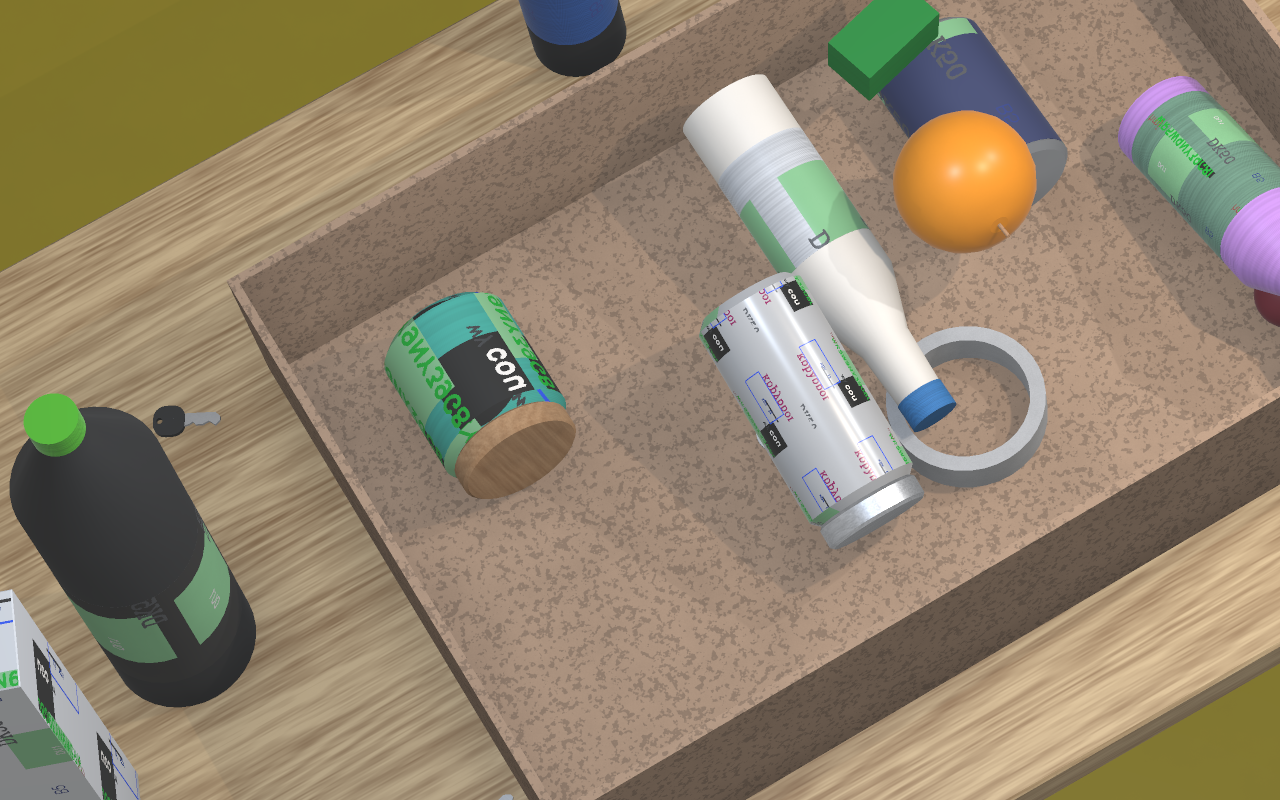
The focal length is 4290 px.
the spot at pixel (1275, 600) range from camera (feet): 8.1
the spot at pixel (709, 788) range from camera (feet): 8.0
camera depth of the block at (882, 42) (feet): 8.4
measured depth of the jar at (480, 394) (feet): 8.2
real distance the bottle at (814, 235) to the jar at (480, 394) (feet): 0.7
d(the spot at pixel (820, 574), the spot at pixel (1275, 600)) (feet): 0.9
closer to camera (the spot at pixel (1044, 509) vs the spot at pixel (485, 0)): spot at pixel (1044, 509)
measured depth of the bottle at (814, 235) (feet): 8.3
